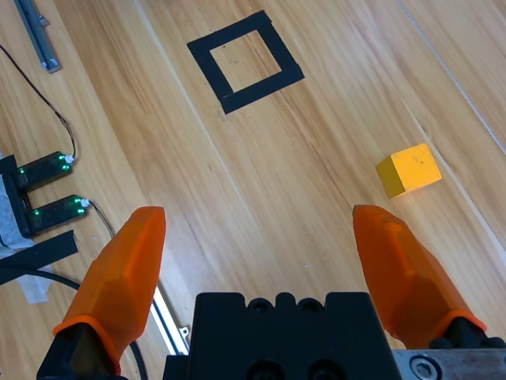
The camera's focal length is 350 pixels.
Question: Guess how far the small solid yellow cube is from the lens. Tell me briefly.
Answer: About 13.1 inches.

Question: Quick check: width of the small solid yellow cube? Tell me briefly.
Answer: I'd say 2.1 inches.

